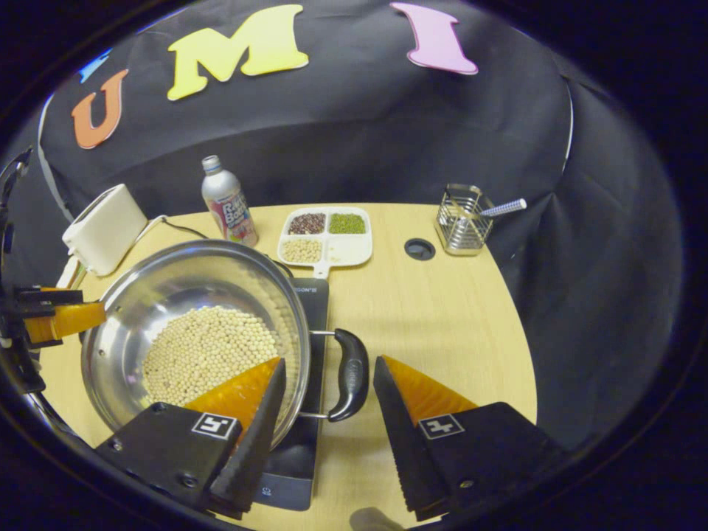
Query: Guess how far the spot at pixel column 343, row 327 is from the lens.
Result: about 29.2 centimetres
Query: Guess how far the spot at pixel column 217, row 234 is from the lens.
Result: about 45.7 centimetres
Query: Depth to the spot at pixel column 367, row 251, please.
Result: about 37.8 centimetres
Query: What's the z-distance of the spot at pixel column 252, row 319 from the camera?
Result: about 23.8 centimetres
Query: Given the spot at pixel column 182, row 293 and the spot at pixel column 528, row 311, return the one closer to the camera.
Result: the spot at pixel column 182, row 293
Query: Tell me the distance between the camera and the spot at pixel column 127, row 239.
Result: about 39.3 centimetres
